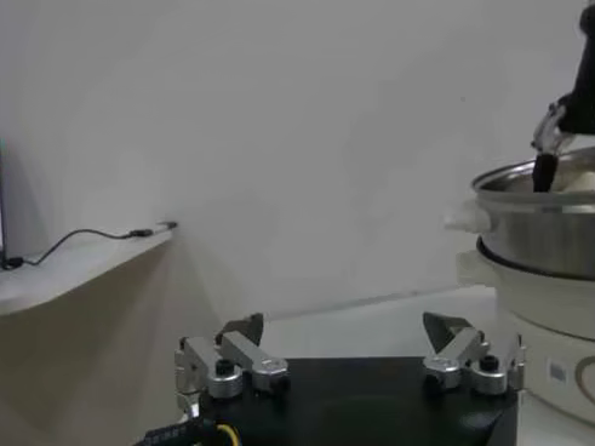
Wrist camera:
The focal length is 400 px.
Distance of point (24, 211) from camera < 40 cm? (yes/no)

no

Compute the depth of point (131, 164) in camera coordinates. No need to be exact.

75 cm

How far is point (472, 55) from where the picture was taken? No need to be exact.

62 cm

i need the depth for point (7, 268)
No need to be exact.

66 cm

